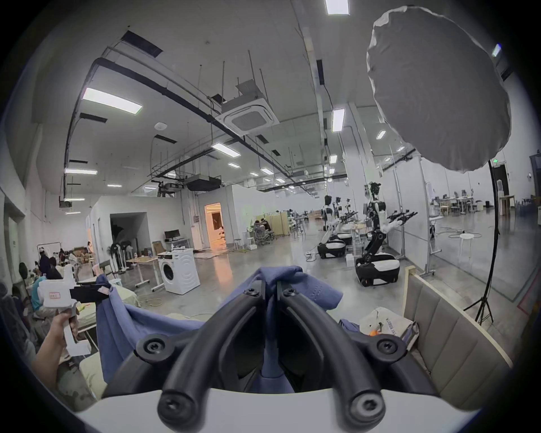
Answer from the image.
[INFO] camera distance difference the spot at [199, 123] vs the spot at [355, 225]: 5 feet
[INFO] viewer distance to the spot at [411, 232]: 7 feet
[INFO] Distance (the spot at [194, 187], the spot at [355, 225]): 23 feet
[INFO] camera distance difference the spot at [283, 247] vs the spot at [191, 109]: 12 feet
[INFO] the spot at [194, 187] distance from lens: 23 feet
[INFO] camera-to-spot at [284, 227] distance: 24 feet
